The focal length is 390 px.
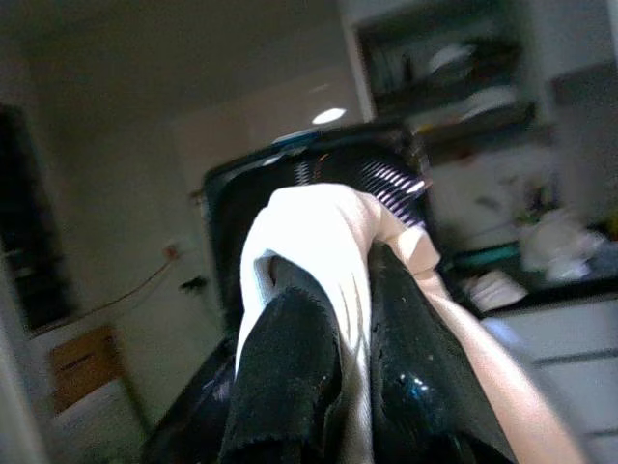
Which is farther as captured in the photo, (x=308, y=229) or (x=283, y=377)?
(x=308, y=229)

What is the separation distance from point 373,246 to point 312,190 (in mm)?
22

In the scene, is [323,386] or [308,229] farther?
[308,229]

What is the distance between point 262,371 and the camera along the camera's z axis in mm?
59

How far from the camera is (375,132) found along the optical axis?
0.851 metres

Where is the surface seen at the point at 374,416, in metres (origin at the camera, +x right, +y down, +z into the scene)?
(0.011, 0.030, 0.061)

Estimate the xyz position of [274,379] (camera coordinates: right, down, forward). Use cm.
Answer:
(-0.4, 2.2, 5.7)

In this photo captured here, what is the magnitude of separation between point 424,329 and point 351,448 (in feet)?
0.072

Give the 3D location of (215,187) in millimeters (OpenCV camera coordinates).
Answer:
(-209, -96, 928)

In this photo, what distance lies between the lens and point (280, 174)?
35.62 inches

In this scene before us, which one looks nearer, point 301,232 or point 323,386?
point 323,386

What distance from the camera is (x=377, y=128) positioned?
856 mm

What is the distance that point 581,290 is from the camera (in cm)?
96.8

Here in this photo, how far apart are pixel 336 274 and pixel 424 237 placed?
0.060m

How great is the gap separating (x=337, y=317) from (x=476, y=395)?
2.4 centimetres

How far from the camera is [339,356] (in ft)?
0.207

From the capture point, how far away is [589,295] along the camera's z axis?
93.2 centimetres

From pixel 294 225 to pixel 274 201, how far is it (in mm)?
15

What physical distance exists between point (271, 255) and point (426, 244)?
5.7cm

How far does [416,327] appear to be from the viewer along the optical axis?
6.3cm

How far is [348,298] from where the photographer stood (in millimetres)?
70
